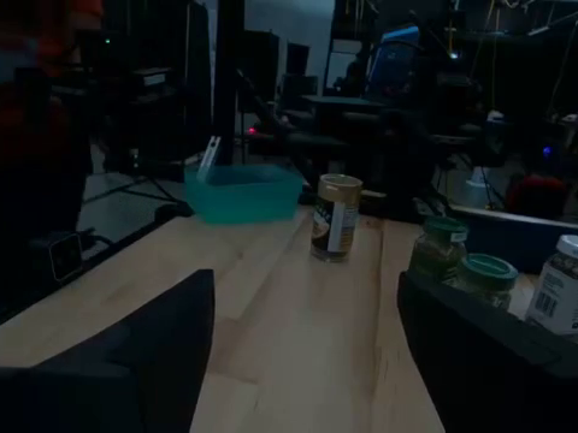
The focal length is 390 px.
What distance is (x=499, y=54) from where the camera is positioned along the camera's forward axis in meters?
4.911

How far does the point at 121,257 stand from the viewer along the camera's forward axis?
1.612 feet

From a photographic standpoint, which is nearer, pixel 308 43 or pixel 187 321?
pixel 187 321

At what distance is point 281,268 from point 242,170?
0.283 m

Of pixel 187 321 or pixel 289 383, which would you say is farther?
pixel 289 383

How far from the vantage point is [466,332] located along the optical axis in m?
0.076

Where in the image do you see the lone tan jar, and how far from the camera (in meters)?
[337,217], 0.524 meters

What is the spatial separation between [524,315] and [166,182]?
72.1 centimetres

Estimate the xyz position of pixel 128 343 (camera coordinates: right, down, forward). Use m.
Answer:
(-0.027, 0.021, 0.064)

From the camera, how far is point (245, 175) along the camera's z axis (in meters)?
0.736

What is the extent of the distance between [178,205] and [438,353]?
25.14 inches

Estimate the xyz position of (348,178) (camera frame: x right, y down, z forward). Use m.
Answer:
(0.083, -0.053, 0.551)

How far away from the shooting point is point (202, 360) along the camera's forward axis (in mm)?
91

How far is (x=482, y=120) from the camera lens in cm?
55.0

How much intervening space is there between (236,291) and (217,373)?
0.133 m

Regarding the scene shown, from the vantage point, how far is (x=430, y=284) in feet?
0.315

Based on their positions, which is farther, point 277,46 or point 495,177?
point 277,46

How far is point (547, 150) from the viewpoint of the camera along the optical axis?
474.7 centimetres
